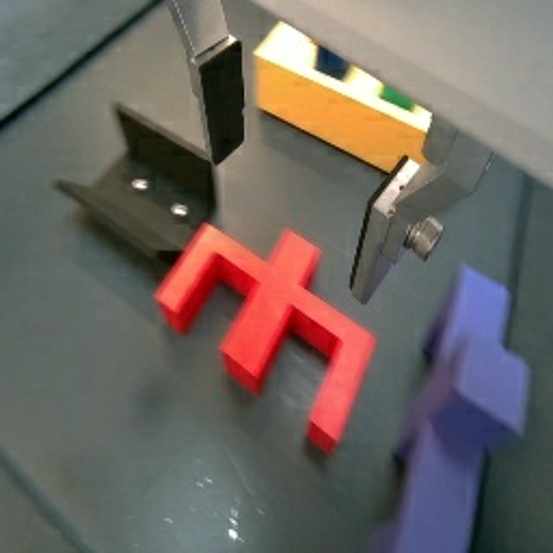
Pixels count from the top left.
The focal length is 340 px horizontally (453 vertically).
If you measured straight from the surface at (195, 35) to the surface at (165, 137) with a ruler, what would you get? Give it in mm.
~189 millimeters.

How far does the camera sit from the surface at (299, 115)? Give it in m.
~0.382 meters.

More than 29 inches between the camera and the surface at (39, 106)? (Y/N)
N.

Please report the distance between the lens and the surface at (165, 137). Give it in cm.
~31.4 centimeters.

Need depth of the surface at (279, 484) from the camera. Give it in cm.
~23.6 centimeters.

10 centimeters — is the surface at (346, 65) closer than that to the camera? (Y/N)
N.

